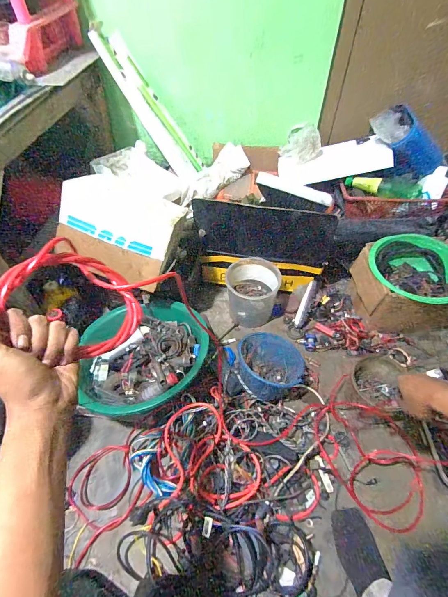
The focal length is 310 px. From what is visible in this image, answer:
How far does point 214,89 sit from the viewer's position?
0.959 m

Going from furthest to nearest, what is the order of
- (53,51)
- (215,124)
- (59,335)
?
(215,124) → (53,51) → (59,335)

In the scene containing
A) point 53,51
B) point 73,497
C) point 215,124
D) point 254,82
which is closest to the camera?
point 73,497

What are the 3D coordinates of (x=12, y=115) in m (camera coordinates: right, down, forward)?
(-0.428, -0.370, 0.646)

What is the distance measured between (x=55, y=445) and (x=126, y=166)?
3.151 ft

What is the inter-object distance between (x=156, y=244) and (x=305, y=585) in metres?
0.787

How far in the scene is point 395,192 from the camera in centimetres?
95.6

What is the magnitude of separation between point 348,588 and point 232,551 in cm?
23.8

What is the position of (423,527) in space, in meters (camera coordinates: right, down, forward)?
(0.432, 0.495, 0.658)

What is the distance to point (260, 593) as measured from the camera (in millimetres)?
589

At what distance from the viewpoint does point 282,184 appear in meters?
0.805

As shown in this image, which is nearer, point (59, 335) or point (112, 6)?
point (59, 335)

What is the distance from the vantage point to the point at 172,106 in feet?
3.295

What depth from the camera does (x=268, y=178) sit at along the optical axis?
813 millimetres

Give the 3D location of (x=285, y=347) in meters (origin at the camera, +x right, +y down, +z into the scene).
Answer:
(0.176, 0.141, 0.886)

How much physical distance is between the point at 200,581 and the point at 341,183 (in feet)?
3.487

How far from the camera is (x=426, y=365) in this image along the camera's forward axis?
91.1cm

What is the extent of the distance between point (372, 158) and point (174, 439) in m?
0.946

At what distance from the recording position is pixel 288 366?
2.830ft

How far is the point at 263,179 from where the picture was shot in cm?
81.2

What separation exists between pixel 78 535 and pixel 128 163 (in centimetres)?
103.4

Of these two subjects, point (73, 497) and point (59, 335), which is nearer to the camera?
point (59, 335)

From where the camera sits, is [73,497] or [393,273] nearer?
[73,497]
